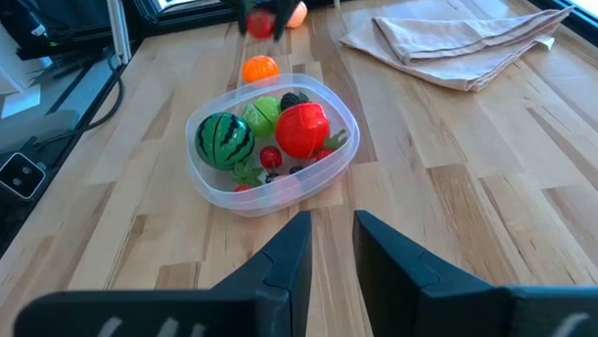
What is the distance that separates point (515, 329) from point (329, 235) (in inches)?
9.70

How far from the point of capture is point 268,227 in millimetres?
295

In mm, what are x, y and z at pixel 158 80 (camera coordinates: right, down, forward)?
(-233, -145, 530)

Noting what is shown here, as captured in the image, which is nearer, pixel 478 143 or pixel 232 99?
pixel 478 143

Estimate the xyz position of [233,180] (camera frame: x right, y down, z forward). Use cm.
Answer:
(-6.6, 1.2, 32.4)

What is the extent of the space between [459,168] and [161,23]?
0.639m

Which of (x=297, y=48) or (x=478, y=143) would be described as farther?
(x=297, y=48)

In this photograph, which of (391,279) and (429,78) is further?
(429,78)

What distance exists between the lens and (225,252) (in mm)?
284

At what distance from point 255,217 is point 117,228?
144 mm

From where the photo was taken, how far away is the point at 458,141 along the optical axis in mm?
330

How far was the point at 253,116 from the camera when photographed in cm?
33.0

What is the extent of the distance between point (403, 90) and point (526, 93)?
0.139 meters

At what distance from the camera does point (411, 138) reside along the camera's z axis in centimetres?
34.5

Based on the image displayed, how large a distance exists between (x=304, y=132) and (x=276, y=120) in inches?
1.75

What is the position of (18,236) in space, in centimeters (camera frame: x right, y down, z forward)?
(-29.6, 7.2, 33.9)

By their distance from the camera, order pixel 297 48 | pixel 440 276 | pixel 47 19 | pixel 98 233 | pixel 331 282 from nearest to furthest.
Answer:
pixel 440 276 < pixel 331 282 < pixel 98 233 < pixel 297 48 < pixel 47 19

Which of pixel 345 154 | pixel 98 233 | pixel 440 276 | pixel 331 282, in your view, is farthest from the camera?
pixel 98 233

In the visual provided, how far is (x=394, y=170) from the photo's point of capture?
31.7cm

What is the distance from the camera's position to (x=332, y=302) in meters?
0.239

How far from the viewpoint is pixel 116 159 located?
40.3 centimetres

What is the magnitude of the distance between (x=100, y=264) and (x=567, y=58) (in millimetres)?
586

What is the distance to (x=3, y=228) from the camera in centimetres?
34.4
